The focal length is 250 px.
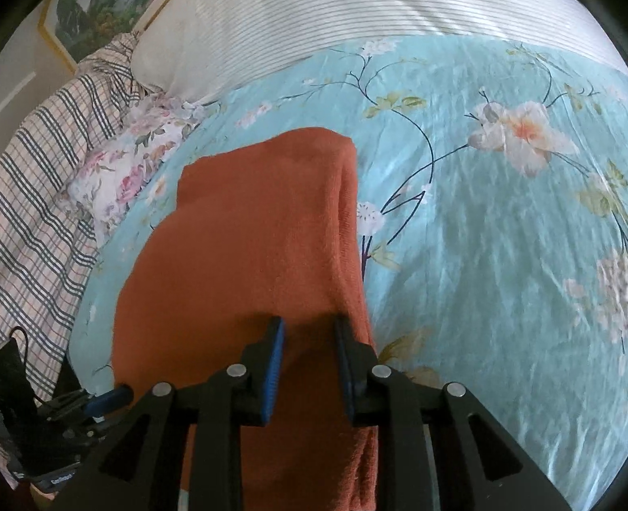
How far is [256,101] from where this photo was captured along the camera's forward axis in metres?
0.38

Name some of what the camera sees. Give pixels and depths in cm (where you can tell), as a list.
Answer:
- floral pillow [122,183]: 45.8 cm
- plaid blanket [41,188]

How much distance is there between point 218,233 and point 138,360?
118 millimetres

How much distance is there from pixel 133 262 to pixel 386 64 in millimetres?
478

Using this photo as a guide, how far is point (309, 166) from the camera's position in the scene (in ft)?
0.55

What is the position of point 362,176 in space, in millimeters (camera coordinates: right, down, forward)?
(41, -66, 199)

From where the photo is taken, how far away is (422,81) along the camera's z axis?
0.739ft

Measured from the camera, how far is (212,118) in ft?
1.50

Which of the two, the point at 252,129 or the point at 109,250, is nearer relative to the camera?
the point at 252,129

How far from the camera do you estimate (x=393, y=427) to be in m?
0.05

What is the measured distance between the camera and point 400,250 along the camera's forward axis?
150mm

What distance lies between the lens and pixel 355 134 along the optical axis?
0.23 m

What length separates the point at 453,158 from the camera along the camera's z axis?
17.2 centimetres

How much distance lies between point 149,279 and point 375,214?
188 mm

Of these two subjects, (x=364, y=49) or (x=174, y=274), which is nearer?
(x=174, y=274)

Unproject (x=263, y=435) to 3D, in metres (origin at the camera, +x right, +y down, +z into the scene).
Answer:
(-0.025, 0.090, 0.100)

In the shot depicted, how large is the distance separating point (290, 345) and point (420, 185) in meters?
0.15
